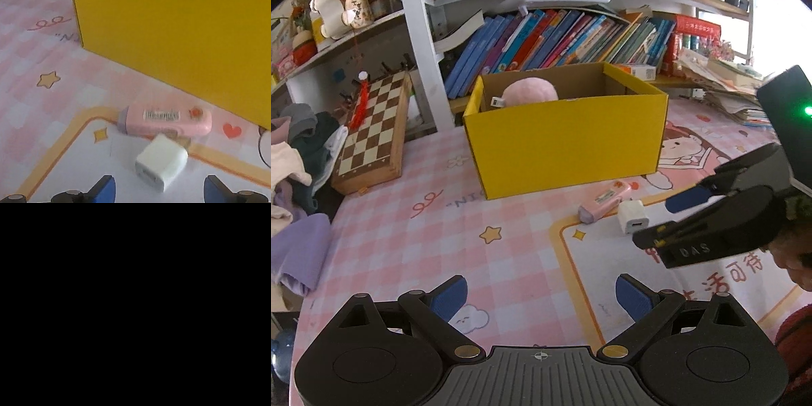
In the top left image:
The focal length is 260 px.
What's the actual width across the white charger cube at (162, 166)?
3.0 centimeters.
Checking: how far is the pink stick-shaped case at (166, 120) from my camera right now?
20.7 centimeters.
